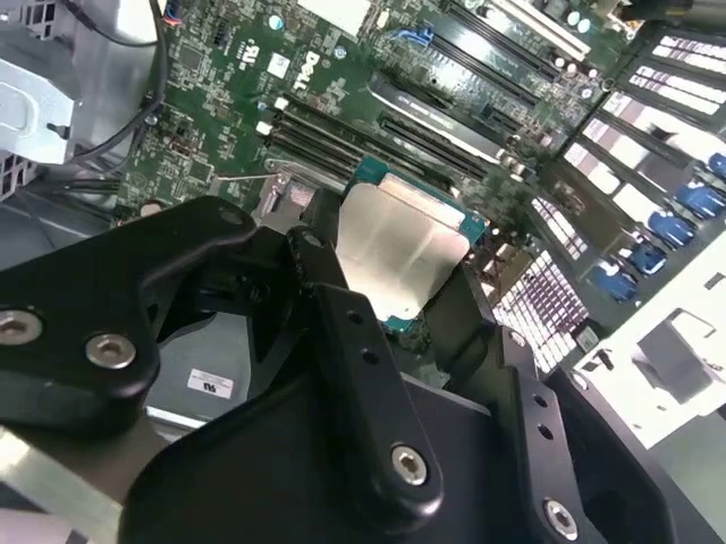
Distance to point (665, 324) exceeds distance to the cpu at (403, 245) by how much (cm)? Digits only. 22.0
Depth to point (447, 128), please. I need it in cm. Digits only. 25.6
i need the depth for point (618, 519)
I need it in cm. Digits only. 8.7
Could you check which is nearer to the camera, point (461, 296) or point (486, 49)? point (461, 296)
Report the depth value at point (114, 84). I need it in cm. Digits only. 31.3
depth of point (44, 262)
I need it in cm. Digits only. 6.8
